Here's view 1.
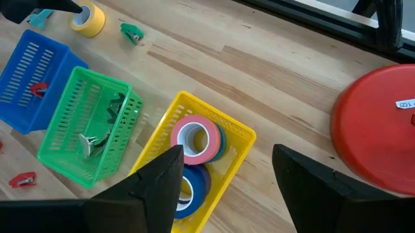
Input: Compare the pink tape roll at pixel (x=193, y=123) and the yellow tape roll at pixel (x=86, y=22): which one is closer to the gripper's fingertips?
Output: the pink tape roll
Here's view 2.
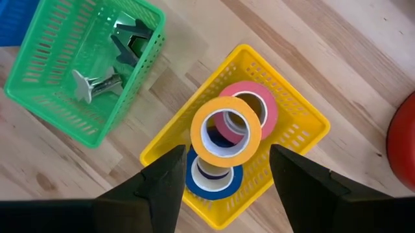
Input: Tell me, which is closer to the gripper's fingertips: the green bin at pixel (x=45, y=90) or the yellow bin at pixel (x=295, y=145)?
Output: the yellow bin
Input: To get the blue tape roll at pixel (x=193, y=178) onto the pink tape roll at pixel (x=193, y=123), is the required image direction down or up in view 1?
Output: up
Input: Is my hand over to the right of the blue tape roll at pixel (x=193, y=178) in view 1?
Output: yes
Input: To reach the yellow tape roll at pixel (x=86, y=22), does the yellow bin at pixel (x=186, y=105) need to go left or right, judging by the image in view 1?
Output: left
